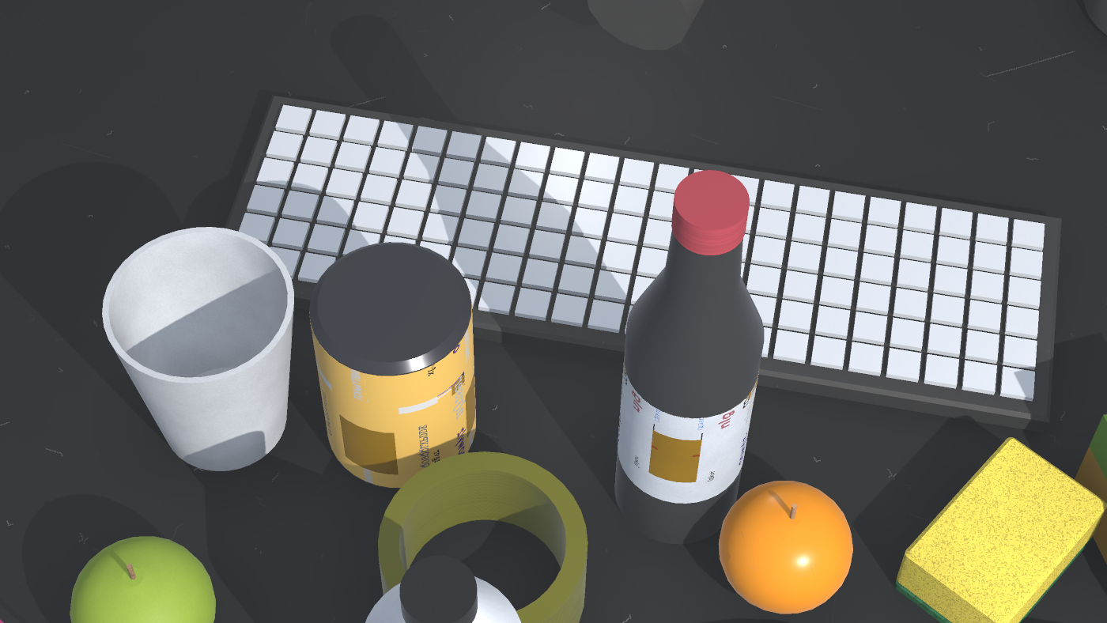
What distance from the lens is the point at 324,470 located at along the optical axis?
3.248ft

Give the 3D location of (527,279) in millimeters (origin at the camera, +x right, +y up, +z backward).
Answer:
(-14, 17, -1036)

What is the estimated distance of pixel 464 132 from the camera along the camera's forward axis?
109.6 centimetres

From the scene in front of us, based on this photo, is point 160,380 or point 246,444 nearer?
point 160,380

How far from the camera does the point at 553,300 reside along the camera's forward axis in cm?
103.3

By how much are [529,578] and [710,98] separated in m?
0.318

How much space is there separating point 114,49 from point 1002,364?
1.723 ft

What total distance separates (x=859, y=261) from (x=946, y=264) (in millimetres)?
45

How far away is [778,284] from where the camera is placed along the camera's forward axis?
1.037 metres

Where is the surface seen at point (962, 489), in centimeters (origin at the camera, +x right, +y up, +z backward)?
(19.3, -8.4, -94.8)

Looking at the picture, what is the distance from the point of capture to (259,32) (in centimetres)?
115.5

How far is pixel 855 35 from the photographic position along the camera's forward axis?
1.159 metres

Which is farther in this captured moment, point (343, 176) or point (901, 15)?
point (901, 15)

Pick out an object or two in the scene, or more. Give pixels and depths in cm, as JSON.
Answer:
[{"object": "sponge", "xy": [1000, 541], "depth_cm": 93.1}, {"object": "can", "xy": [394, 360], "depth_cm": 89.5}]

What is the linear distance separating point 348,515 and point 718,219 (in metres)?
0.282

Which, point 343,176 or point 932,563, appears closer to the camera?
point 932,563

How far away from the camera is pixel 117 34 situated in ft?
3.782

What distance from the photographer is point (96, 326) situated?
1037 millimetres
